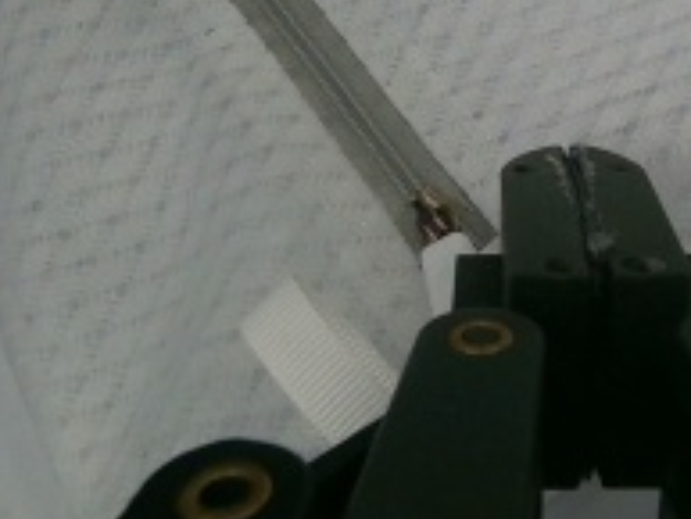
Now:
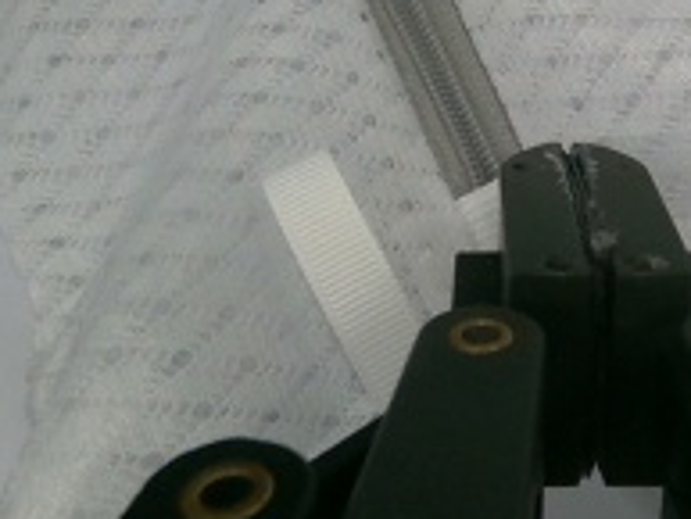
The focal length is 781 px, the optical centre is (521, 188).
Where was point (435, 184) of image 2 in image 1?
[411, 248]
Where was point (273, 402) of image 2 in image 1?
hidden
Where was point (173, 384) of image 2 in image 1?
hidden
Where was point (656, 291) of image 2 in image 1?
on the gripper
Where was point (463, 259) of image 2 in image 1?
on the gripper
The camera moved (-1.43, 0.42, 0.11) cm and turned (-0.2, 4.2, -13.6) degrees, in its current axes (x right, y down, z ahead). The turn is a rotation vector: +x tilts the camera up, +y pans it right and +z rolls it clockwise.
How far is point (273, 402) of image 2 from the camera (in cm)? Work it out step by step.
Same point in image 1: hidden, so can't triangulate
Depth by eye ≈ 9.2 cm
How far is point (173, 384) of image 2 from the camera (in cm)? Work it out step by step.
Same point in image 1: hidden, so can't triangulate
Depth by eye ≈ 9.5 cm
